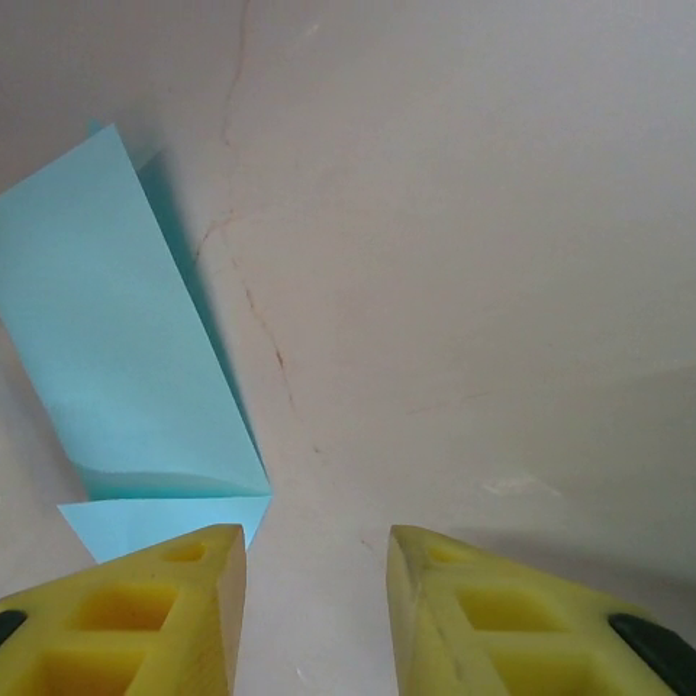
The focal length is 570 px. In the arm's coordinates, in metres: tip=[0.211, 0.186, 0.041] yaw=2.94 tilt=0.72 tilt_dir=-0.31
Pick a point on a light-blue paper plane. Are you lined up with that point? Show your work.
Light-blue paper plane: pixel (68, 250)
Where the gripper would land, going straight down: (420, 468)
Gap right in the picture ≈ -0.124 m
Gap up in the picture ≈ 0.027 m
Picture right, in the arm's axes = (cos(yaw), sin(yaw)) = (cos(2.94), sin(2.94)) = (-0.980, 0.200)
Picture up, in the arm's axes = (-sin(yaw), cos(yaw)) = (-0.200, -0.980)
Move = gap right × picture right + gap up × picture up = -0.124 × (-0.980, 0.200) + 0.027 × (-0.200, -0.980) = (0.116, -0.051) m
New position = tip + move = (0.211, 0.186) + (0.116, -0.051) = (0.327, 0.135) m
Length of the move = √(0.116² + (-0.051)²) = 0.127 m
Lined up (within 0.02 m)? 0.127 ≥ 0.02, so no
